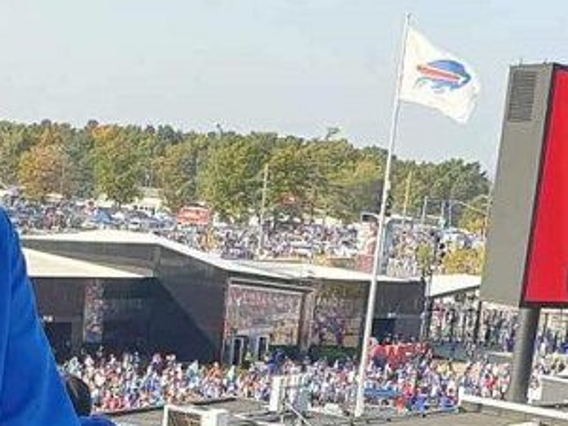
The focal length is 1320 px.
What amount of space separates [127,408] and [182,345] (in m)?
8.96

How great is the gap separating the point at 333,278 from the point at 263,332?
10.0ft

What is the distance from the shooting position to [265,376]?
29.3 m

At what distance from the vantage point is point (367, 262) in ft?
168

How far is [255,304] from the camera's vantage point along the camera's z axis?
3466 centimetres

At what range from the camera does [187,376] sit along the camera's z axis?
1132 inches

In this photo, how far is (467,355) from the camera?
142 feet

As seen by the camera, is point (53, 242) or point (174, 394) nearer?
point (174, 394)

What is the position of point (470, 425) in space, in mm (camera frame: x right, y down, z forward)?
(3850, 4400, 27522)

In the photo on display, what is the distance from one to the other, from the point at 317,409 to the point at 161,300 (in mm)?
8181

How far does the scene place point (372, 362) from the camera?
3484 centimetres

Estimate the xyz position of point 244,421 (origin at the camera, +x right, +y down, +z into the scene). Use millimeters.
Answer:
(-773, 4036, 25482)

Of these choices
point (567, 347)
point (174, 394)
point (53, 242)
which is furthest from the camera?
point (567, 347)

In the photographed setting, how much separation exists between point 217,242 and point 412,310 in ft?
78.1

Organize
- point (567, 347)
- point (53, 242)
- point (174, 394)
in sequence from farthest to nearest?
point (567, 347)
point (53, 242)
point (174, 394)

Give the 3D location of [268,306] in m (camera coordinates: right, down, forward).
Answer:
(-0.41, 2.48, 35.03)

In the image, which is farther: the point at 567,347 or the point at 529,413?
the point at 567,347

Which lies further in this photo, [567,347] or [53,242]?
[567,347]

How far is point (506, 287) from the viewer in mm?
23797

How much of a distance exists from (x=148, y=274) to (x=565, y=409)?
1140 centimetres

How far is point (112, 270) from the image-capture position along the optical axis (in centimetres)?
3349

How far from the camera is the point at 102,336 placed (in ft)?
109

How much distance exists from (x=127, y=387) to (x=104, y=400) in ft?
3.59
